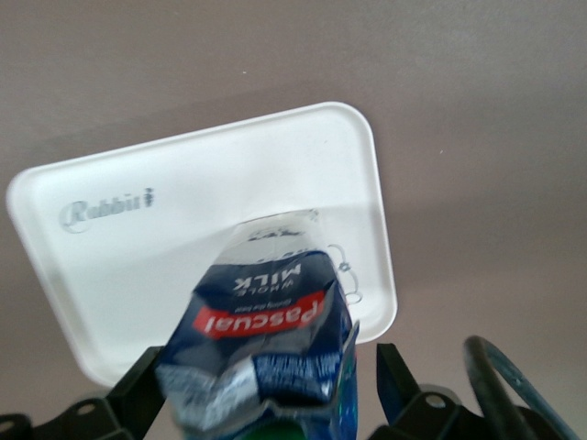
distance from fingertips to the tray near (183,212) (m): 0.179
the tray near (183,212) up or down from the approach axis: up
